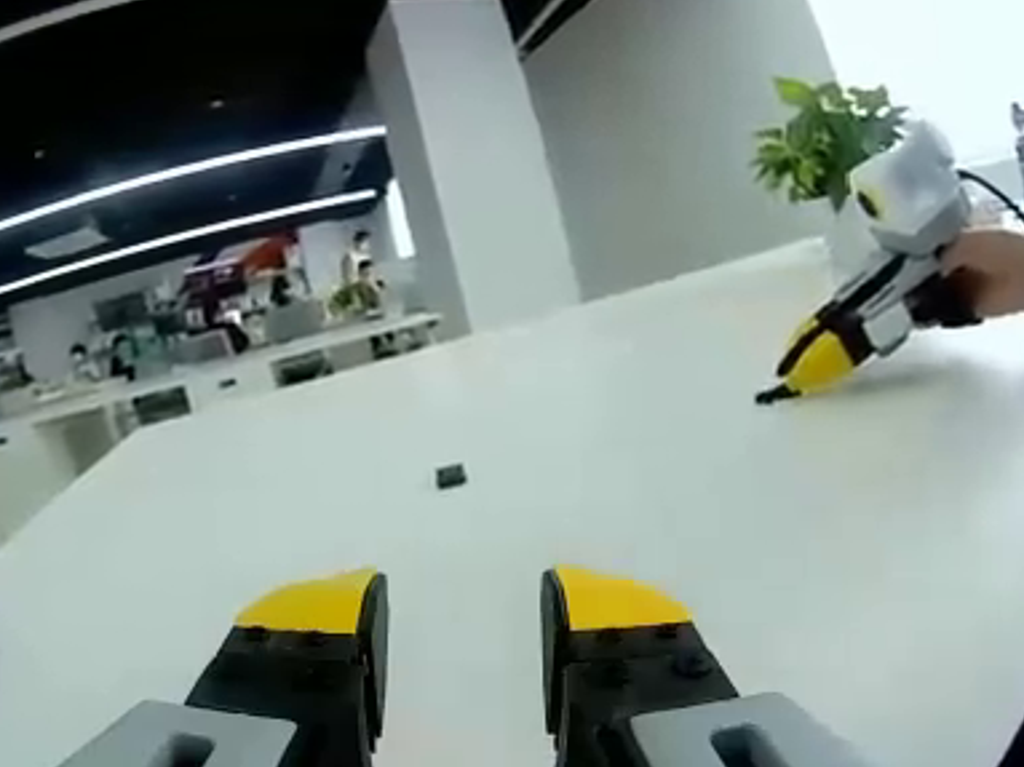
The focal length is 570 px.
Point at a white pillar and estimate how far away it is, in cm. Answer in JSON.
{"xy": [463, 134], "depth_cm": 317.6}
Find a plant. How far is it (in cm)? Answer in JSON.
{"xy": [838, 126], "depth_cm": 80.5}
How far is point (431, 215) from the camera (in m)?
3.227
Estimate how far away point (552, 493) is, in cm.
31.1
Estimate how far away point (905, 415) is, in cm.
24.1
